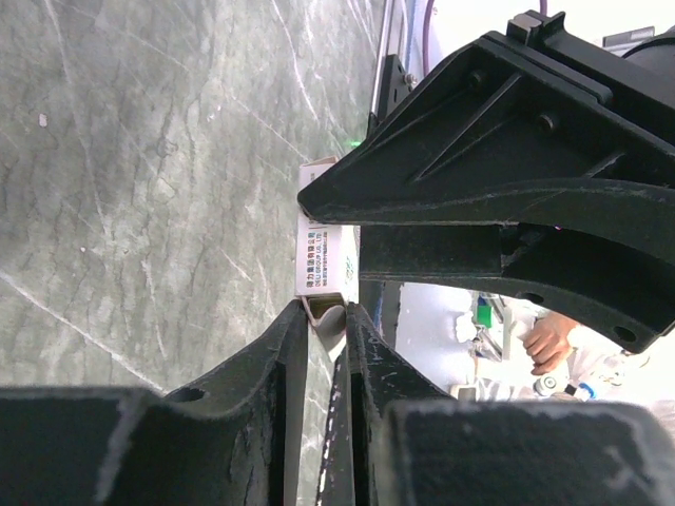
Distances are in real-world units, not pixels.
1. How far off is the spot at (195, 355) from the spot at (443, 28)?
61.0cm
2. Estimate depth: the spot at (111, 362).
18.6cm
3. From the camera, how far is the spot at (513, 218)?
13.3cm
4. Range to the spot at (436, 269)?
16.9cm
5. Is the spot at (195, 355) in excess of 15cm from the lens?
Yes
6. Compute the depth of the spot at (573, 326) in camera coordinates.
99.1cm
